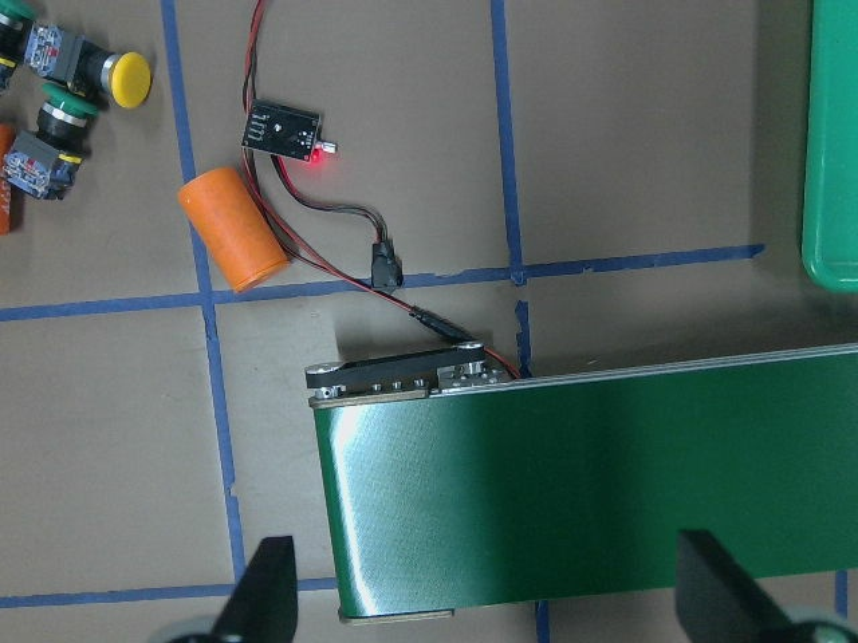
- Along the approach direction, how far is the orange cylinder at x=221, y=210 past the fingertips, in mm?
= 271
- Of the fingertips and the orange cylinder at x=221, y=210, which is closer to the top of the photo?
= the orange cylinder at x=221, y=210
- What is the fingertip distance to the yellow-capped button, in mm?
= 399
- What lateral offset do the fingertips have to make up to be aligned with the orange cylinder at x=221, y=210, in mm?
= 156 to the left
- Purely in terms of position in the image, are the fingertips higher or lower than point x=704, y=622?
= higher
